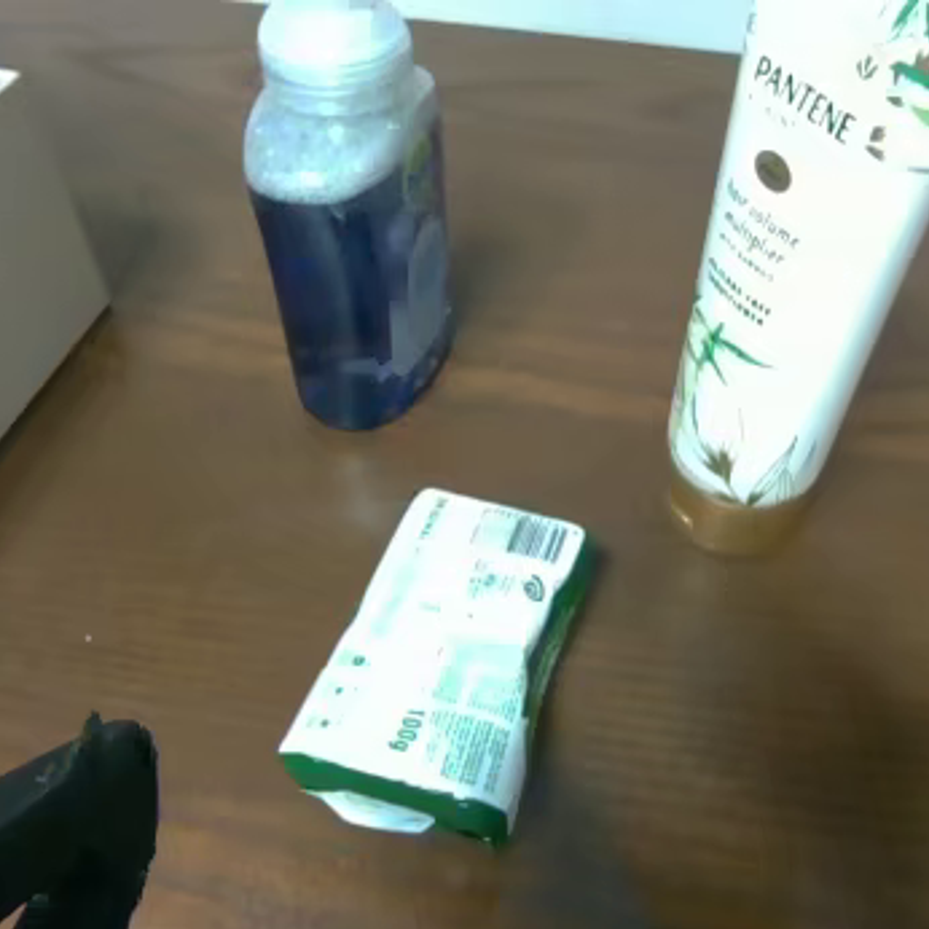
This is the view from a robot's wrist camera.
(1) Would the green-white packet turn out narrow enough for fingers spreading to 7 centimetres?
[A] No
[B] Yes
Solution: B
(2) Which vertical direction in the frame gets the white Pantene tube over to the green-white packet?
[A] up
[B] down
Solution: B
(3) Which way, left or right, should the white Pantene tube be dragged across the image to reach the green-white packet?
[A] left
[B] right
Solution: A
